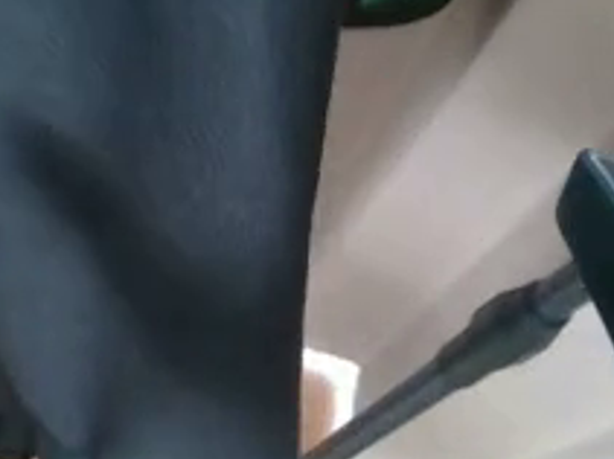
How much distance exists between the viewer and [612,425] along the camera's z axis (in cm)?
88.4

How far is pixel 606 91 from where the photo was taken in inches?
28.47

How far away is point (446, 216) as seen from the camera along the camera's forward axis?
0.930 meters

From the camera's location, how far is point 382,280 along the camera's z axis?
3.526 feet

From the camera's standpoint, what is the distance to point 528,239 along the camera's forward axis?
0.896 m

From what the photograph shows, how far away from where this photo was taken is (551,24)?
70.8 cm

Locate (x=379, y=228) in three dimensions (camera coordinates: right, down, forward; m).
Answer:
(0.072, -0.002, 1.007)

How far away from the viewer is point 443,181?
0.892 meters

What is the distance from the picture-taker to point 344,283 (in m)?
1.122

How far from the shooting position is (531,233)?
88.4 cm
